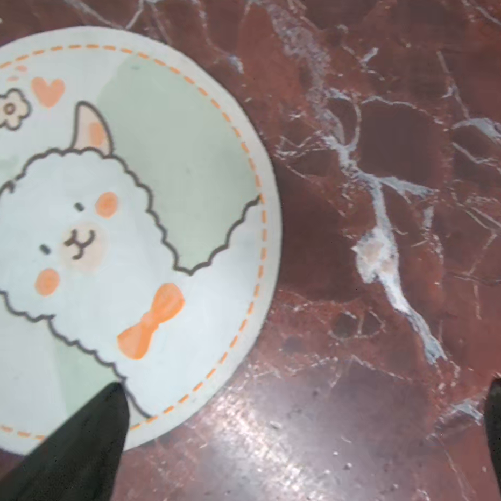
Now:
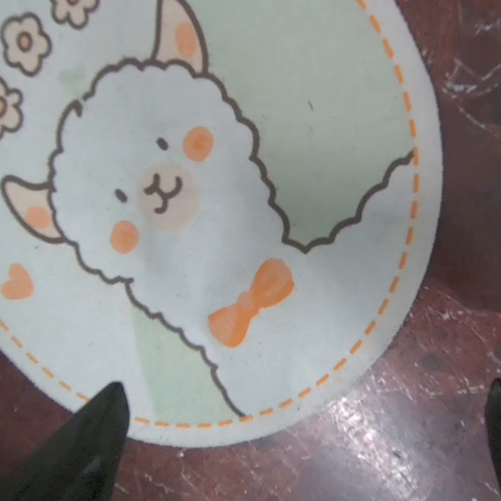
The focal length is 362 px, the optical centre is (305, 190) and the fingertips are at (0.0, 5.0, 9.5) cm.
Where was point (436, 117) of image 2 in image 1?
[272, 172]
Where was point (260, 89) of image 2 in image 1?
[152, 162]
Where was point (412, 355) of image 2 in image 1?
[276, 343]
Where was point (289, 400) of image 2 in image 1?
[186, 395]
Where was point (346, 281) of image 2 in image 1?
[222, 293]
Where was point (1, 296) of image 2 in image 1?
out of view
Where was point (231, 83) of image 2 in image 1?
[131, 160]
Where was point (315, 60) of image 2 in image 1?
[189, 141]
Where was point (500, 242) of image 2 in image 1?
[324, 251]
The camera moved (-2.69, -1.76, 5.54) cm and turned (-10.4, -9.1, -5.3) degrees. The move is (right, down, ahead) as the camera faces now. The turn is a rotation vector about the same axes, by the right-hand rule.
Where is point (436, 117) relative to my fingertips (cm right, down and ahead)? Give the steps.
Match in image 1: (272, 172)
Lens distortion: small
Without the rotation = (272, 172) rotated by (10.4, 9.1, 5.3) degrees = (335, 104)
Shift in x = 335 - 436 = -101 px
Pixels from centre = 335 - 305 = 30 px
Depth = (focal length * move right - pixels from centre * move ahead) / shift = (362 * (-2.69) - 30 * 5.54) / (-101) = (-973.78 - 166.2) / (-101) = -1139.98 / (-101) = 11.3 cm
Right of the camera ≈ 4.1 cm
Down from the camera ≈ -2.1 cm
From the fingertips = (right, down, depth) - fingertips = (4.1, -2.1, 11.3) - (0.0, 5.0, 9.5) = (4.1, -7.1, 1.8) cm
Between the fingers? no
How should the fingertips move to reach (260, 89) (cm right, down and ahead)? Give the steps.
Match in image 1: (152, 162)
Lens distortion: small
Without the rotation = (152, 162) rotated by (10.4, 9.1, 5.3) degrees = (218, 86)
Shift in x = 218 - 260 = -42 px
Pixels from centre = 218 - 305 = -87 px
Depth = (focal length * move right - pixels from centre * move ahead) / shift = (362 * (-2.69) - (-87) * 5.54) / (-42) = (-973.78 - (-481.98)) / (-42) = -491.8 / (-42) = 11.7 cm
Right of the camera ≈ -1.5 cm
Down from the camera ≈ -3.1 cm
From the fingertips = (right, down, depth) - fingertips = (-1.5, -3.1, 11.7) - (0.0, 5.0, 9.5) = (-1.5, -8.1, 2.2) cm
Between the fingers? no
